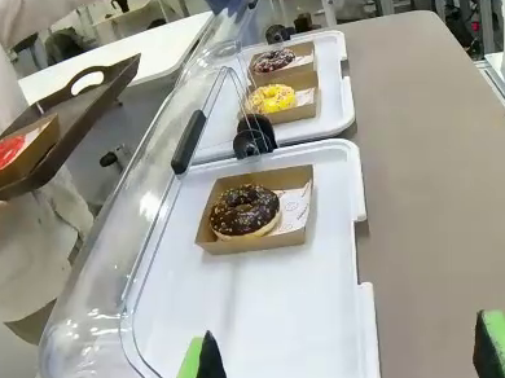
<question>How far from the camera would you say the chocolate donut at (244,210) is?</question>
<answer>58.7 centimetres</answer>
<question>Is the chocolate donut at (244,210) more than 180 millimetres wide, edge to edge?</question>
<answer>No</answer>
